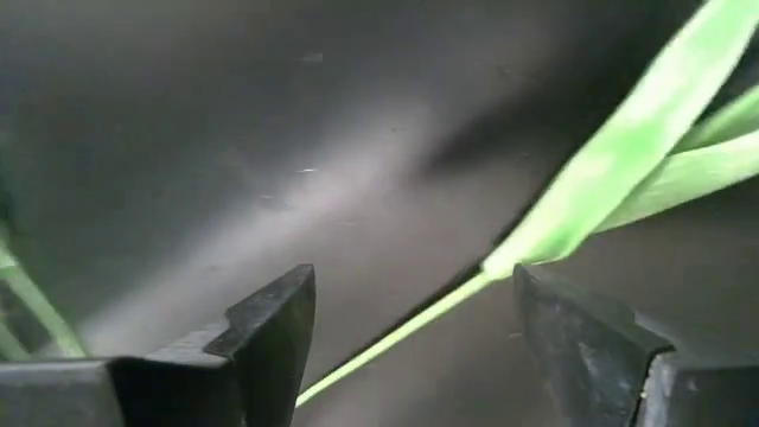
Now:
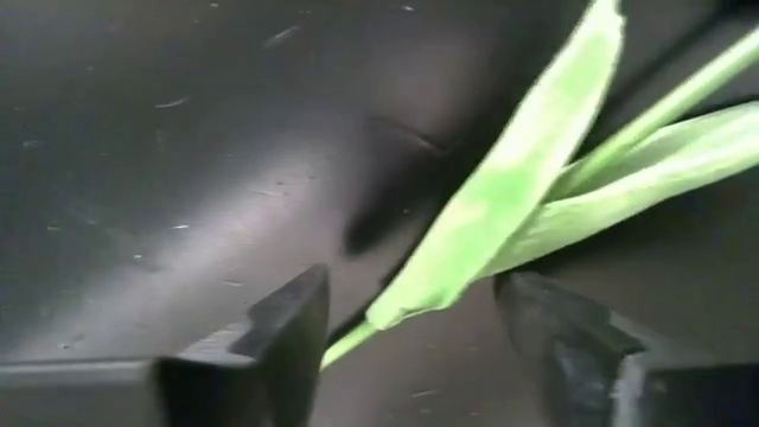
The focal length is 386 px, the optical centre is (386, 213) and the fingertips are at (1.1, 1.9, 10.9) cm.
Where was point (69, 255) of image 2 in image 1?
[209, 196]
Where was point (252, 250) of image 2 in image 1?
[367, 191]
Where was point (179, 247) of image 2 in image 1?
[303, 188]
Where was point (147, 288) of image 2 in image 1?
[271, 227]
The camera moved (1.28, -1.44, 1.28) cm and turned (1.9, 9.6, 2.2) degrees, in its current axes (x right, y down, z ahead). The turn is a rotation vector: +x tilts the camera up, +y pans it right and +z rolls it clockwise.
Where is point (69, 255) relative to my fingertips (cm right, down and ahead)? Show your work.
Match in image 1: (209, 196)
Lens distortion: small
With the camera's turn undone = (209, 196) rotated by (-1.9, -9.6, -2.2) degrees = (123, 217)
Shift in x = 123 − 69 = 54 px
Pixels from centre = 123 − 386 = -263 px
Depth = (focal length × move right − pixels from centre × move ahead) ÷ shift = (386 × 1.28 − (-263) × 1.28) ÷ 54 = (494.08 − (-336.64)) ÷ 54 = 830.72 ÷ 54 = 15.4 cm
Right of the camera ≈ -12.9 cm
Down from the camera ≈ 1.7 cm
From the fingertips = (right, down, depth) − fingertips = (-12.9, 1.7, 15.4) − (1.1, 1.9, 10.9) = (-14.0, -0.2, 4.5) cm
Between the fingers? no
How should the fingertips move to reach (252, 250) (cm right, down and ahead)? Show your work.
Match in image 1: (367, 191)
Lens distortion: small
With the camera's turn undone = (367, 191) rotated by (-1.9, -9.6, -2.2) degrees = (300, 206)
Shift in x = 300 − 252 = 48 px
Pixels from centre = 300 − 386 = -86 px
Depth = (focal length × move right − pixels from centre × move ahead) ÷ shift = (386 × 1.28 − (-86) × 1.28) ÷ 48 = (494.08 − (-110.08)) ÷ 48 = 604.16 ÷ 48 = 12.6 cm
Right of the camera = (x − centre x) × depth ÷ focal length = (252 − 386) × 12.6 ÷ 386 = -4.4 cm
Down from the camera = (y − centre y) × depth ÷ focal length = (250 − 213) × 12.6 ÷ 386 = 1.2 cm
From the fingertips = (right, down, depth) − fingertips = (-4.4, 1.2, 12.6) − (1.1, 1.9, 10.9) = (-5.5, -0.7, 1.7) cm
Between the fingers? no
